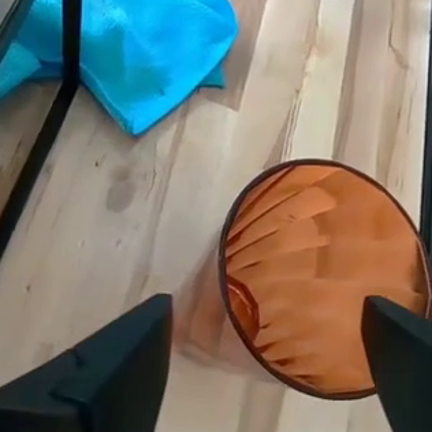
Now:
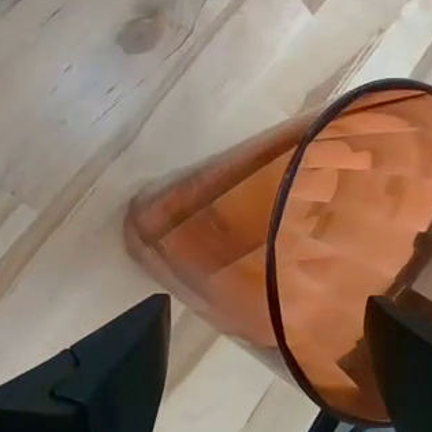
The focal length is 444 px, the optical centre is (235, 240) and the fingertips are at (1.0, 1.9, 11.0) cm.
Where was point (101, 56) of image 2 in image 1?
[101, 223]
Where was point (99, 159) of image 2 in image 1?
[131, 293]
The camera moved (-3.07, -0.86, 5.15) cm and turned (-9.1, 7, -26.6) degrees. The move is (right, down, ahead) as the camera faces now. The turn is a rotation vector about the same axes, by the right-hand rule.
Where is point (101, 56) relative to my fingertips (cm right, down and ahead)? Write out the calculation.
Match in image 1: (101, 223)
Lens distortion: small
Corrected for the turn = (101, 223) rotated by (9.1, -7, 26.6) degrees = (77, 75)
Shift in x = 77 - 101 = -24 px
Pixels from centre = 77 - 235 = -158 px
Depth = (focal length · move right - pixels from centre · move ahead) / shift = (444 · (-3.07) - (-158) · 5.15) / (-24) = (-1363.08 - (-813.7)) / (-24) = -549.38 / (-24) = 22.9 cm
Right of the camera = (x - centre x) · depth / focal length = (101 - 235) · 22.9 / 444 = -6.9 cm
Down from the camera = (y - centre y) · depth / focal length = (56 - 240) · 22.9 / 444 = -9.5 cm
Offset = (right, down, depth) - fingertips = (-6.9, -9.5, 22.9) - (1.0, 1.9, 11.0) = (-7.9, -11.4, 11.9) cm
Between the fingers? no
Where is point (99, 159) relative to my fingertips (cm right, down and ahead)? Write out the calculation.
Match in image 1: (131, 293)
Lens distortion: small
Corrected for the turn = (131, 293) rotated by (9.1, -7, 26.6) degrees = (76, 158)
Shift in x = 76 - 99 = -23 px
Pixels from centre = 76 - 235 = -159 px
Depth = (focal length · move right - pixels from centre · move ahead) / shift = (444 · (-3.07) - (-159) · 5.15) / (-23) = (-1363.08 - (-818.85)) / (-23) = -544.23 / (-23) = 23.7 cm
Right of the camera = (x - centre x) · depth / focal length = (99 - 235) · 23.7 / 444 = -7.3 cm
Down from the camera = (y - centre y) · depth / focal length = (159 - 240) · 23.7 / 444 = -4.3 cm
Offset = (right, down, depth) - fingertips = (-7.3, -4.3, 23.7) - (1.0, 1.9, 11.0) = (-8.3, -6.2, 12.7) cm
Between the fingers? no
